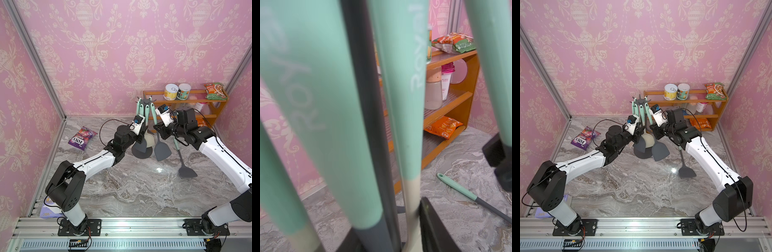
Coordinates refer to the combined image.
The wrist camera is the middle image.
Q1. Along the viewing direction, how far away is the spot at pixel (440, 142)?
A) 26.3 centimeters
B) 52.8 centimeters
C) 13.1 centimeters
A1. B)

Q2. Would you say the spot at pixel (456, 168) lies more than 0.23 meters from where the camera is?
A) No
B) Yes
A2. B)

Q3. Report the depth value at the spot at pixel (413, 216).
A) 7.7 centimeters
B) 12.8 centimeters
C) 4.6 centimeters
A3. A)

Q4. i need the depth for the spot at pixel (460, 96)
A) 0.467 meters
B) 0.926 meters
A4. A)

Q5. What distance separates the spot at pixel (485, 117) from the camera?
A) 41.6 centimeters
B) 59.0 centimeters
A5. B)

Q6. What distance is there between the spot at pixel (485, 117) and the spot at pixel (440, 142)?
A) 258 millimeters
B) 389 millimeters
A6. A)

